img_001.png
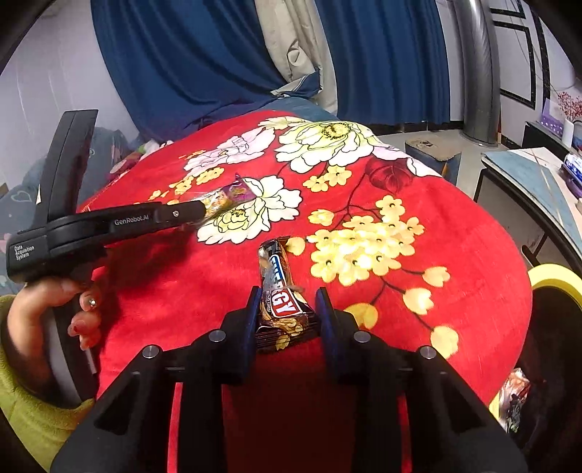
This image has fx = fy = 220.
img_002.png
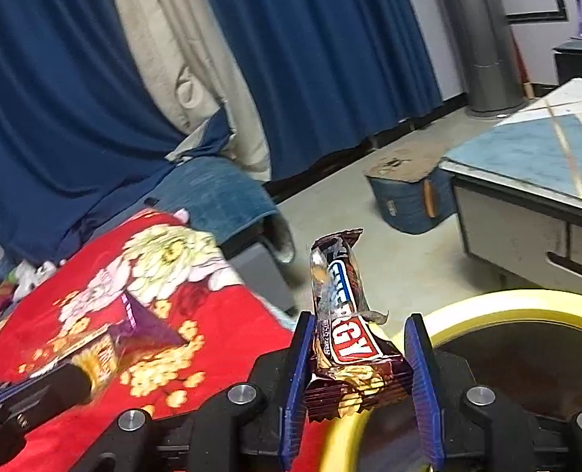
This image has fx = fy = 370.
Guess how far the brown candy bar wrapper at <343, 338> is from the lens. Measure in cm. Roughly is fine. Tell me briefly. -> 11 centimetres, roughly.
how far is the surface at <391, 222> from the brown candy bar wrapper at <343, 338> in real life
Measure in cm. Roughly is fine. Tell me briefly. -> Just about 132 centimetres.
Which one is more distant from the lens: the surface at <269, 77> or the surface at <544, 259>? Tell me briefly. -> The surface at <269, 77>, by depth.
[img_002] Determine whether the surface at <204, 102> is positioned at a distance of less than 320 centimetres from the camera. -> Yes
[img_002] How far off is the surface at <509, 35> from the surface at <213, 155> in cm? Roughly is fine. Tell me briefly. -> 182 centimetres or so.
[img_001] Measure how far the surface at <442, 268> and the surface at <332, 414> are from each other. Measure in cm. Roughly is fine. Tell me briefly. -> 10 centimetres
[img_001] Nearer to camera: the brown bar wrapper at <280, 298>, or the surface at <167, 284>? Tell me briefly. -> Looks like the brown bar wrapper at <280, 298>.
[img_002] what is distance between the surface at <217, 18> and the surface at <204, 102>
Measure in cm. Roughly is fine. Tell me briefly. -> roughly 49 centimetres
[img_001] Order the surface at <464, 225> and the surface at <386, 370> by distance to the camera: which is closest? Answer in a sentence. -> The surface at <386, 370> is nearer.
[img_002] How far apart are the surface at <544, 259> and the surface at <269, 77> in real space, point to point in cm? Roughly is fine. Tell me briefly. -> Just about 156 centimetres.
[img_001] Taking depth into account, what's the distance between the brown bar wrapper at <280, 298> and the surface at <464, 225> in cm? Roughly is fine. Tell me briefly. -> Around 14 centimetres.
